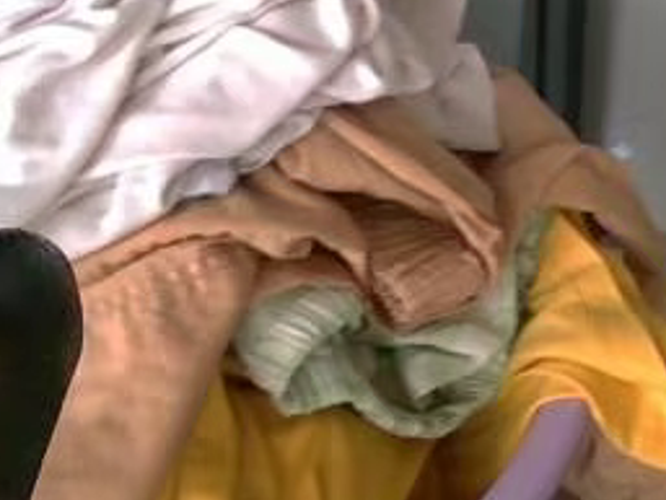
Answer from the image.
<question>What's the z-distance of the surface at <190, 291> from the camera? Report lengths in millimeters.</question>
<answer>298 mm</answer>
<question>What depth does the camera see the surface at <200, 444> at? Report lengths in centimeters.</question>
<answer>29.1 cm</answer>
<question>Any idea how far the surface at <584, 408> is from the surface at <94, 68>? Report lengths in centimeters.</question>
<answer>18.4 cm</answer>
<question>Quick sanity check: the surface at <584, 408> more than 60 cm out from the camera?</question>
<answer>no</answer>
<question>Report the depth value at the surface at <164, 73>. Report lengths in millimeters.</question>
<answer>320 mm</answer>
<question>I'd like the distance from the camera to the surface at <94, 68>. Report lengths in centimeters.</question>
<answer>31.6 cm</answer>
